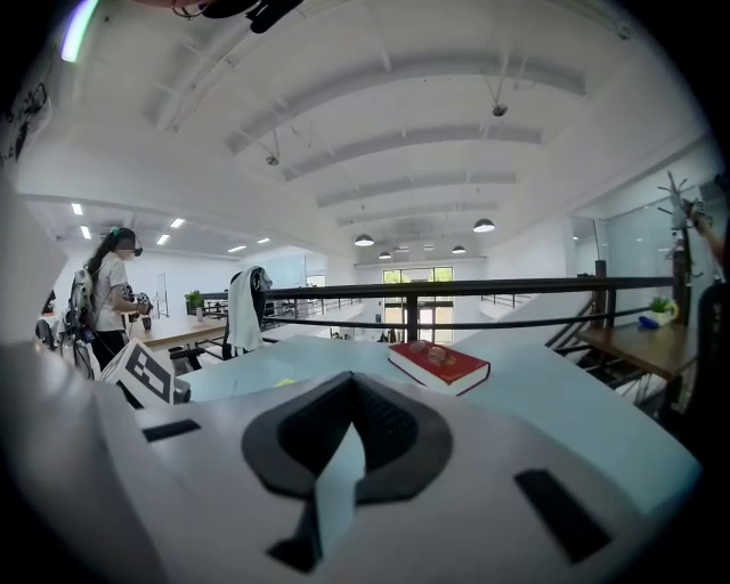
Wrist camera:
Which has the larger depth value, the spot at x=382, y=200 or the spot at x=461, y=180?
spot at x=382, y=200
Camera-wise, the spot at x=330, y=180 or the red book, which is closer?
red book
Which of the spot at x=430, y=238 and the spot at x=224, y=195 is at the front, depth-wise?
spot at x=224, y=195
